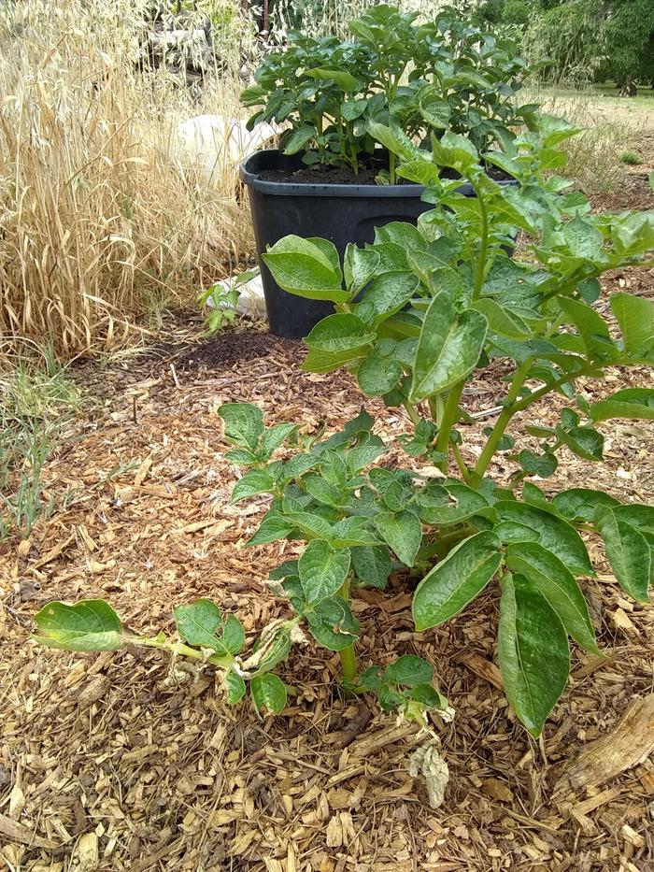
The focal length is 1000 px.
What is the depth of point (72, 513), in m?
0.929
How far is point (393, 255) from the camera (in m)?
0.662
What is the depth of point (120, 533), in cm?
90.0
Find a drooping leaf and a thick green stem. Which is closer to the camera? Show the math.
Drooping leaf: at (531, 653), depth: about 58.4 cm
Thick green stem: at (503, 419), depth: about 69.2 cm
Depths: 58.4 < 69.2
Closer to the camera: drooping leaf
